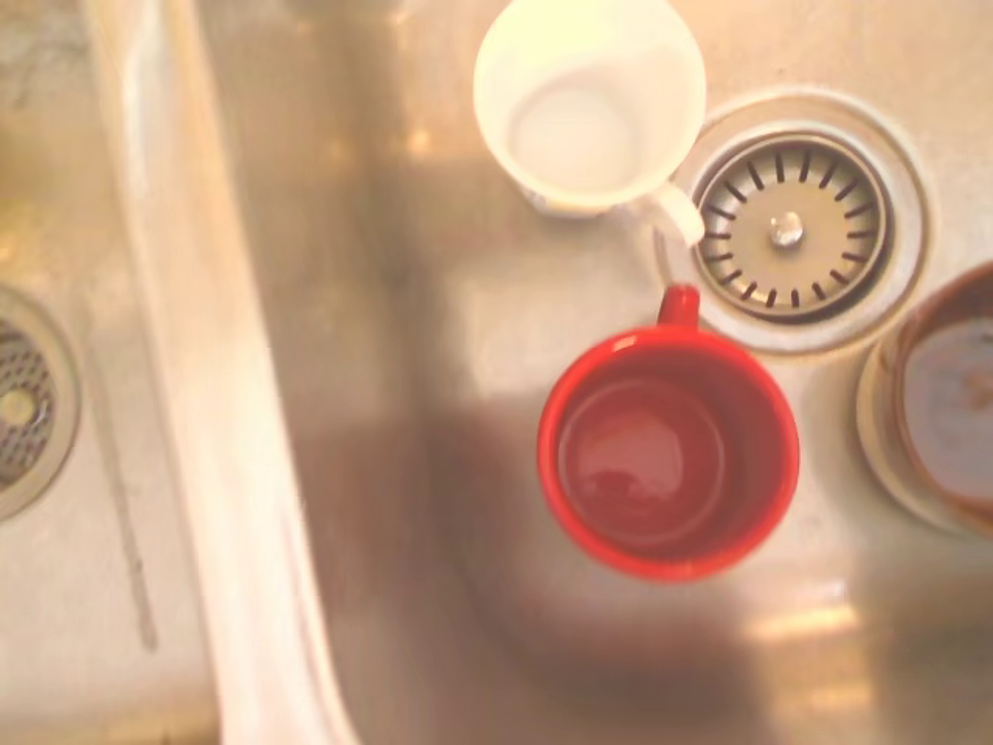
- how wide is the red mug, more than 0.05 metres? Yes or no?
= Yes.
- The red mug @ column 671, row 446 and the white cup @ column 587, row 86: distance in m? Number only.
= 0.163
